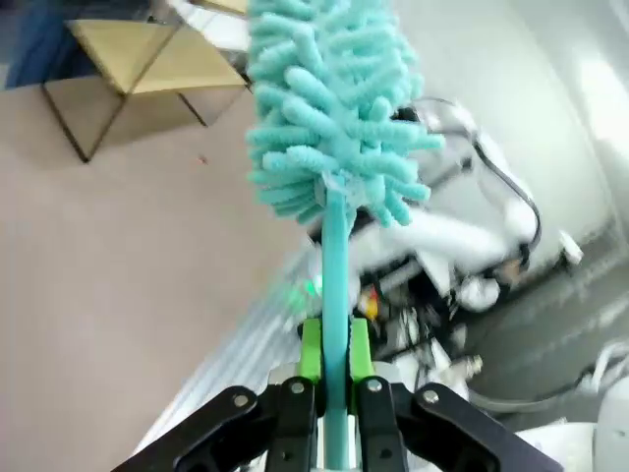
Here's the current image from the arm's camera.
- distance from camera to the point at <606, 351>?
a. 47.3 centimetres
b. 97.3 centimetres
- b
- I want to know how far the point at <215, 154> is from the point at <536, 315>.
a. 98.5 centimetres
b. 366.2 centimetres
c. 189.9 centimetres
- b
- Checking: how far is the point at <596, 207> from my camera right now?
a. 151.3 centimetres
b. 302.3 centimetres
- b
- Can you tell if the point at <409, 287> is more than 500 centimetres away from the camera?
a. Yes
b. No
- b
